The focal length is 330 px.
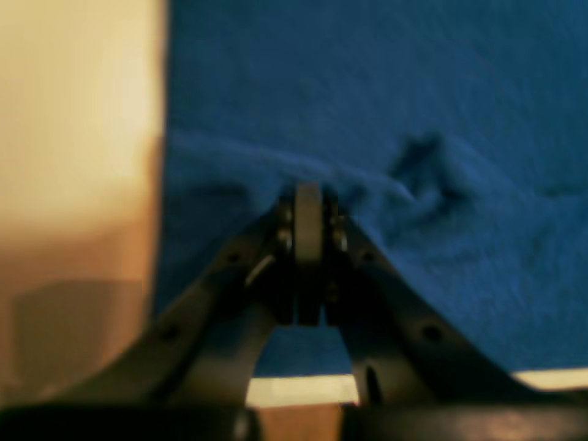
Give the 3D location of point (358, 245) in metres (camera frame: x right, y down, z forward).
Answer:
(0.017, 0.007, 0.090)

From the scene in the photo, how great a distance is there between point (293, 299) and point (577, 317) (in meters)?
0.149

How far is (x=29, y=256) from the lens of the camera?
0.131 meters

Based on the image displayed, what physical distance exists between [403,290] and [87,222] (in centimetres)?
12.0

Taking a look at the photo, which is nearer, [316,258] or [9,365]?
[316,258]

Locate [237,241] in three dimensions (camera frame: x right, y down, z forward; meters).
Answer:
(-0.016, 0.006, 0.094)

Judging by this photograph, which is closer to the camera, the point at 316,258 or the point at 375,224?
the point at 316,258

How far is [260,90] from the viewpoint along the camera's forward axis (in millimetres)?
134

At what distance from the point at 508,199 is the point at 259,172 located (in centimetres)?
11.2

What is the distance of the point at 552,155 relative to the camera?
151 mm

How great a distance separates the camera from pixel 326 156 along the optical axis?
13.9cm

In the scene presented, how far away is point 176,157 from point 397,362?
0.109 metres

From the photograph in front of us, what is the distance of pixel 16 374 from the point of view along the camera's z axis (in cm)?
13.4

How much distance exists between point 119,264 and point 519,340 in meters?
0.181

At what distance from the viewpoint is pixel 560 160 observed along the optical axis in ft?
0.497

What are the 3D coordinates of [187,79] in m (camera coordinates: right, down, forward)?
(-0.041, -0.055, 0.131)

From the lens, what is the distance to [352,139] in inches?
5.50

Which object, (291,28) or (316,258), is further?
(291,28)

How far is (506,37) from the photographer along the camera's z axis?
0.145m

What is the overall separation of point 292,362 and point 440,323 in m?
0.091

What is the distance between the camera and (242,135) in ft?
0.441
